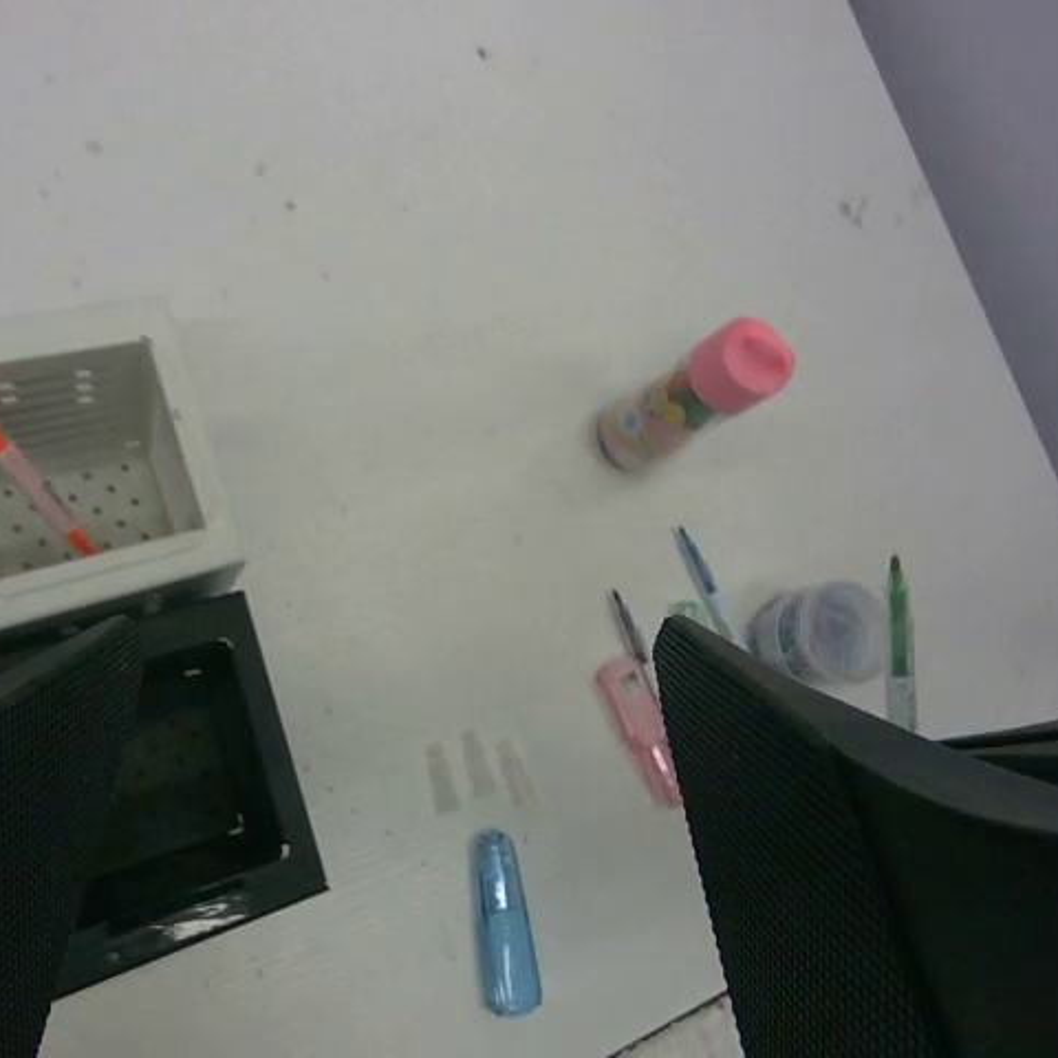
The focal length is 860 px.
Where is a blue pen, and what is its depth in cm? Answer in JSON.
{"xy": [501, 913], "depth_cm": 42.3}
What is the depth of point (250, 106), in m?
0.503
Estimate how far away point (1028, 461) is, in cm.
65.4
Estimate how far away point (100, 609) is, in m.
0.295
